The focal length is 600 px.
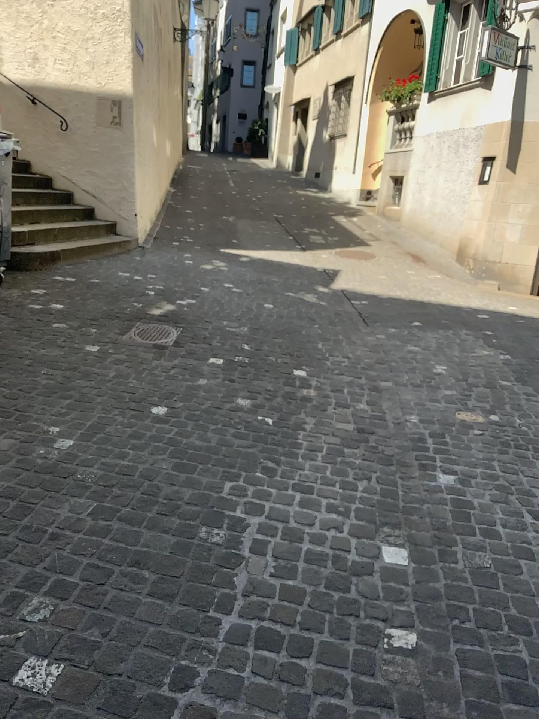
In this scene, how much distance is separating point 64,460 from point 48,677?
116 centimetres

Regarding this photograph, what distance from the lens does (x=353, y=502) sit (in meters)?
2.58

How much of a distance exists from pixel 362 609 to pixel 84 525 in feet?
3.41

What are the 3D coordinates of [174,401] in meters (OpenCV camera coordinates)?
(-0.54, 0.25, 3.38)

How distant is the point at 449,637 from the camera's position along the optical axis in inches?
74.1

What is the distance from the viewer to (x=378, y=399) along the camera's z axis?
151 inches

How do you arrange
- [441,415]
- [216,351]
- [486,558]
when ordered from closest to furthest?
[486,558], [441,415], [216,351]

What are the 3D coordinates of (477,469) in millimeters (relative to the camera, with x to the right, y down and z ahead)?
(1032, 558, 2994)

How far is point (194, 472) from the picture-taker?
8.77 ft

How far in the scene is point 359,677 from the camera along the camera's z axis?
66.9 inches

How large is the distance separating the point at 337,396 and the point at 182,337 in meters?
1.39

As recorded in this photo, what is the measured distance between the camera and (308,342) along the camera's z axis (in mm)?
4852

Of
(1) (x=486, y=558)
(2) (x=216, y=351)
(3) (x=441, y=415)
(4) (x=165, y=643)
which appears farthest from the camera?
(2) (x=216, y=351)

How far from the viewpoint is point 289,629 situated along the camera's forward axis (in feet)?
6.04

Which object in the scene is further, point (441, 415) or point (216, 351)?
point (216, 351)

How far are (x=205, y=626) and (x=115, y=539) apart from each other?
0.52 metres

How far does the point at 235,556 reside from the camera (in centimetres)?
215

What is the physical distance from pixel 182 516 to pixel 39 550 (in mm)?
532

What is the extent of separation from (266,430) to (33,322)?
2.28 m

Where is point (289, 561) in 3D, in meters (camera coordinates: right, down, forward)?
(0.07, 0.73, 2.15)

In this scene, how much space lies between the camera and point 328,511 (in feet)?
8.18
